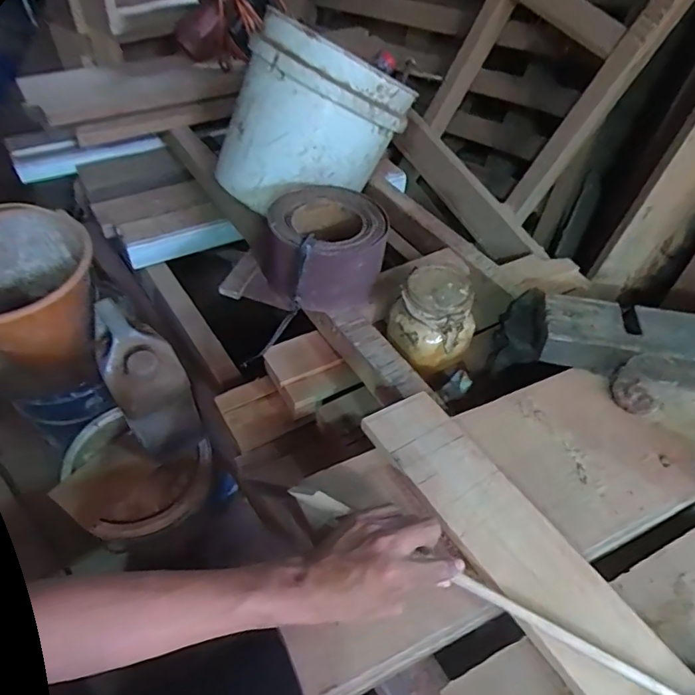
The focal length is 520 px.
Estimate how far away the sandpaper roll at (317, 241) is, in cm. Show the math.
Endpoints: (262, 248), (386, 248)
Actual span ≈ 18.8 cm
Span in the image = 386 - 262 = 124 px
Distance from the camera = focal length · actual span / span in the image = 520 · 18.8 / 124 = 78.8 cm
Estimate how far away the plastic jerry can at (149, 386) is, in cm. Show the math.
Endpoints: (101, 299), (185, 448)
Actual span ≈ 29.8 cm
Span in the image = √((185 - 101)² + (448 - 299)²) = 171 px
Distance from the camera = focal length · actual span / span in the image = 520 · 29.8 / 171 = 90.6 cm
